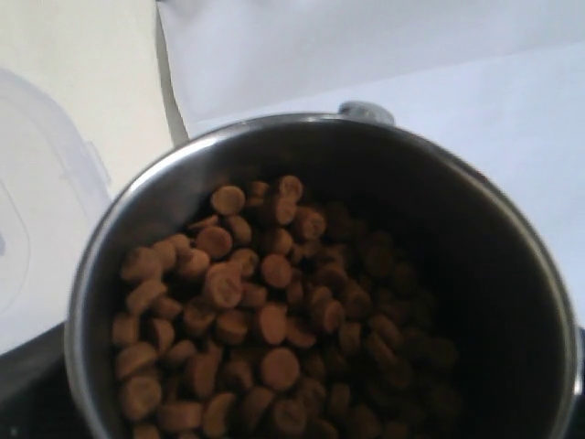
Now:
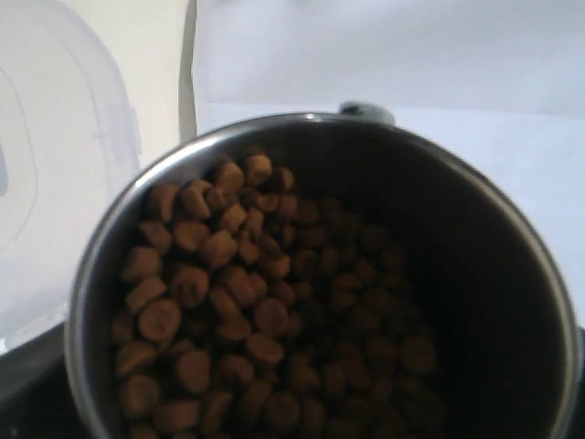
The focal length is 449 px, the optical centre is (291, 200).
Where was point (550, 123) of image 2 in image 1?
[531, 55]
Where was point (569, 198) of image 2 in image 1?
[567, 127]
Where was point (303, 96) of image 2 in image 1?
[284, 91]
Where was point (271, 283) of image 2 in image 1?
moved
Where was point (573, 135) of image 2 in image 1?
[557, 62]
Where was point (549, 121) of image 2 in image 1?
[529, 54]
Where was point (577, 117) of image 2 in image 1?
[556, 43]
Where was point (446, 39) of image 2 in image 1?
out of view
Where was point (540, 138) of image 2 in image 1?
[524, 73]
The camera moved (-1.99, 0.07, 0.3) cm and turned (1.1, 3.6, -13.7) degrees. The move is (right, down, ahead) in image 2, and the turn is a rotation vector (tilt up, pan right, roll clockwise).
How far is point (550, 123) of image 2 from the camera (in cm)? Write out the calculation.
Match in image 1: (531, 55)
Lens distortion: small
Corrected for the turn = (531, 55) rotated by (-1.1, -3.6, 13.7) degrees = (520, 124)
Shift in x = 520 − 550 = -30 px
Pixels from centre = 520 − 291 = 229 px
Depth = (focal length × move right − pixels from centre × move ahead) ÷ shift = (449 × (-1.99) − 229 × 0.3) ÷ (-30) = (-893.51 − 68.7) ÷ (-30) = -962.21 ÷ (-30) = 32.1 cm
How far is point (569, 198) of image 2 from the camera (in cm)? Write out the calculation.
Match in image 1: (567, 127)
Lens distortion: small
Corrected for the turn = (567, 127) rotated by (-1.1, -3.6, 13.7) degrees = (537, 200)
Shift in x = 537 − 569 = -32 px
Pixels from centre = 537 − 291 = 246 px
Depth = (focal length × move right − pixels from centre × move ahead) ÷ shift = (449 × (-1.99) − 246 × 0.3) ÷ (-32) = (-893.51 − 73.8) ÷ (-32) = -967.31 ÷ (-32) = 30.2 cm
